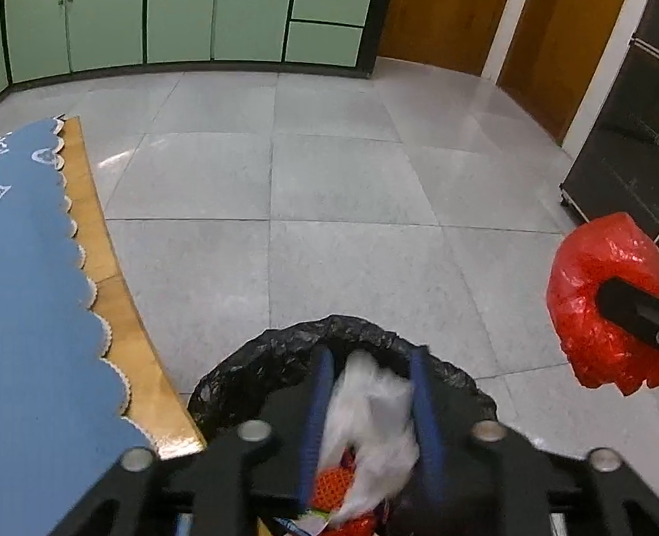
[INFO] proximity winner point 292,402 vs point 451,227: point 292,402
[INFO] measured depth of point 181,147: 122.1 centimeters
[INFO] point 485,95 vs point 639,185 closest: point 639,185
[INFO] camera depth of point 155,41: 156.5 centimeters
[INFO] viewer distance to point 501,276: 99.0 centimeters
